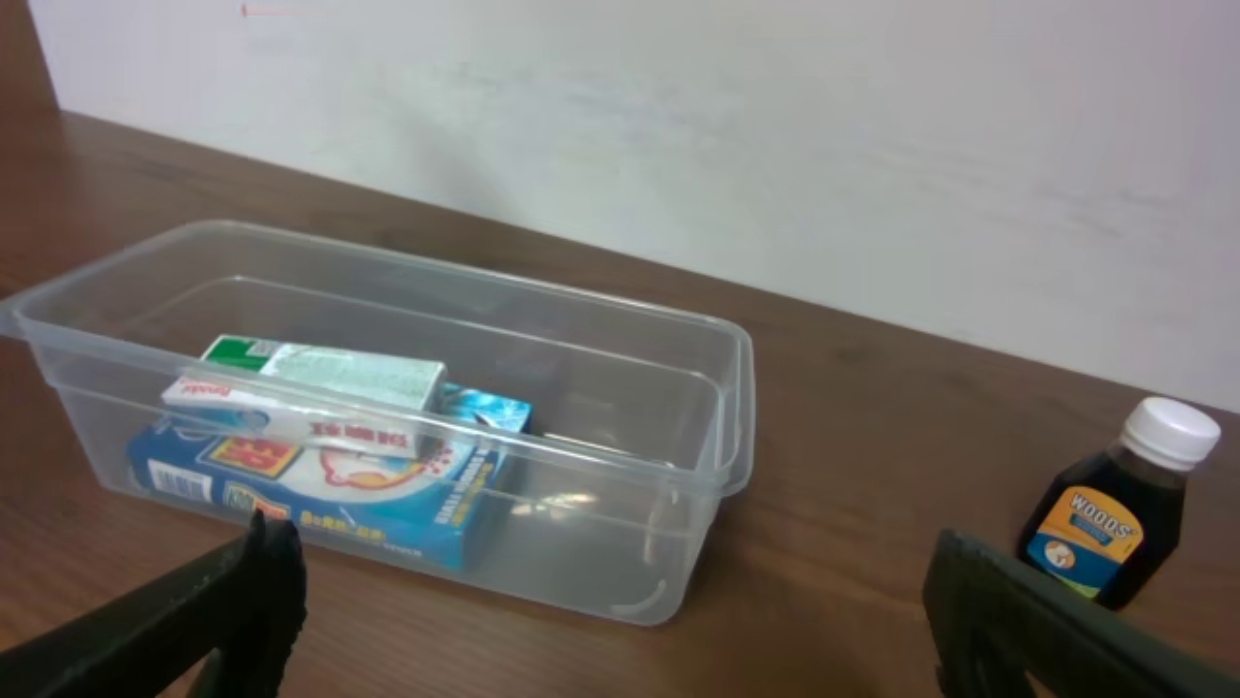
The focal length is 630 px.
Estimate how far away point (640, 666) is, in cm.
26.1
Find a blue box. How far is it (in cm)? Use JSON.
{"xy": [394, 503], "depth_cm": 26.9}
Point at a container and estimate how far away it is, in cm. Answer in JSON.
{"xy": [630, 369], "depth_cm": 35.1}
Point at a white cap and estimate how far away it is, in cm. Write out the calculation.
Position in the image: (1173, 433)
Edges: (1155, 464), (1185, 405)
Apparent size = √((1185 - 1155)² + (464 - 405)²) = 66 px
True size ≈ 3.0 cm
Distance = focal length · true size / apparent size = 630 · 3.0 / 66 = 28.6 cm
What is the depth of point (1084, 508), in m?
0.298
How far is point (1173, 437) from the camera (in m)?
0.267
